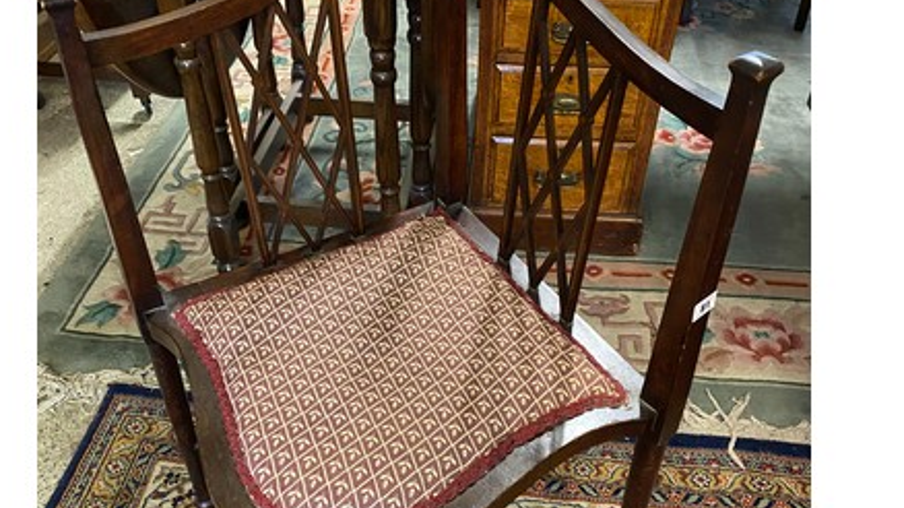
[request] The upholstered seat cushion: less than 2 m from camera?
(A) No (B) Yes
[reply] B
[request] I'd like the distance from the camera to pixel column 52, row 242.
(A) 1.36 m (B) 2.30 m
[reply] B
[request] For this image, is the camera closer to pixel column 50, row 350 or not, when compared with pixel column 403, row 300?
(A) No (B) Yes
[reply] A
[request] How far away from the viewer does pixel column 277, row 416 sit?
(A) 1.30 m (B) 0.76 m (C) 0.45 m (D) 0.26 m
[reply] A
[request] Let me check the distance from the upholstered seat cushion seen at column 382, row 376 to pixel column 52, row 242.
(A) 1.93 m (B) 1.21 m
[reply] B
